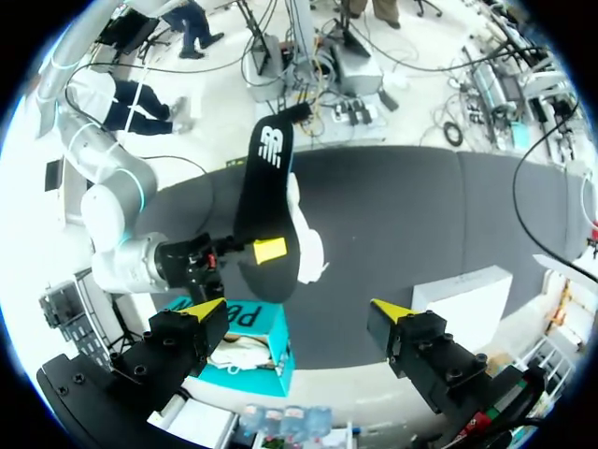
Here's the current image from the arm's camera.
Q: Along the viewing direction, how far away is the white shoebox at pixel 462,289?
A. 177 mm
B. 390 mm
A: B. 390 mm
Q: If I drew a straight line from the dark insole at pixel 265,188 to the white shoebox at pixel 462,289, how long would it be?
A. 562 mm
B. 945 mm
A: A. 562 mm
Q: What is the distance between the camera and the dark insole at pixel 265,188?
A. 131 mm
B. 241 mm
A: B. 241 mm
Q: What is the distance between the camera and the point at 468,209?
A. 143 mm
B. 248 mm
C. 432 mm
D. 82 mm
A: C. 432 mm
